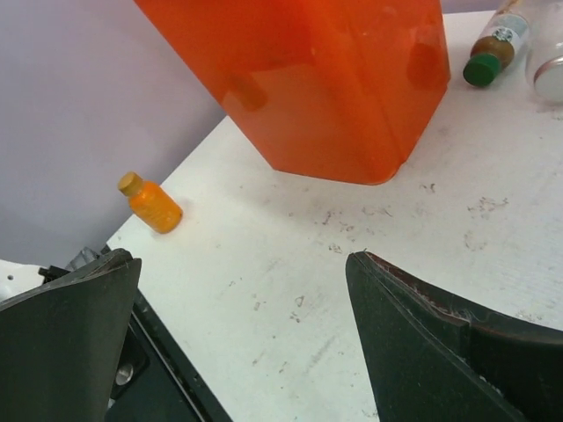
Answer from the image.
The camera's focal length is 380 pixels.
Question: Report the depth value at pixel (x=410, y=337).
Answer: 9.7cm

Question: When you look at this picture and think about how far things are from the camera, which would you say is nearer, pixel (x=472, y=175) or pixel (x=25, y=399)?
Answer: Pixel (x=25, y=399)

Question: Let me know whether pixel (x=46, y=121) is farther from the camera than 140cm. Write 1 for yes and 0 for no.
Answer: 0

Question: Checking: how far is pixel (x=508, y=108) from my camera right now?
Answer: 49.4cm

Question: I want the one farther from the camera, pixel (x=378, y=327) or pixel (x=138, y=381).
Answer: Pixel (x=138, y=381)

